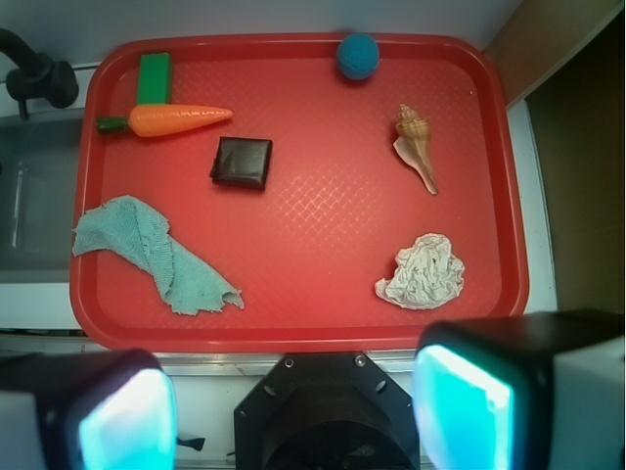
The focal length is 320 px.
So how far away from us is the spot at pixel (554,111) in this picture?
roughly 28.3 centimeters

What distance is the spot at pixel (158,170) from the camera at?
roughly 31.1 centimeters

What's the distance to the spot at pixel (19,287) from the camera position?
roughly 30.0 centimeters

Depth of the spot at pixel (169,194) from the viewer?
roughly 30.8 centimeters

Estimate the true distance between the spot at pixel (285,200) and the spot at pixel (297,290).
roughly 8.5 centimeters

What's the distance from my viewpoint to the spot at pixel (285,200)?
roughly 30.8 centimeters

